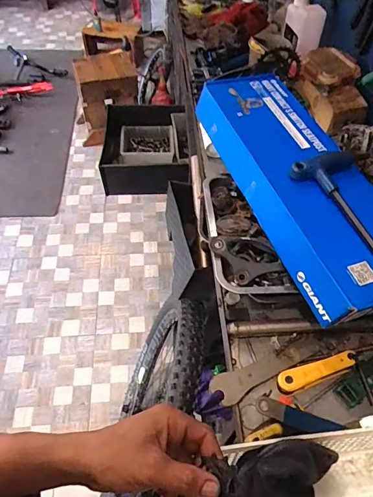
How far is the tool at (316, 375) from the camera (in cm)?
58.2
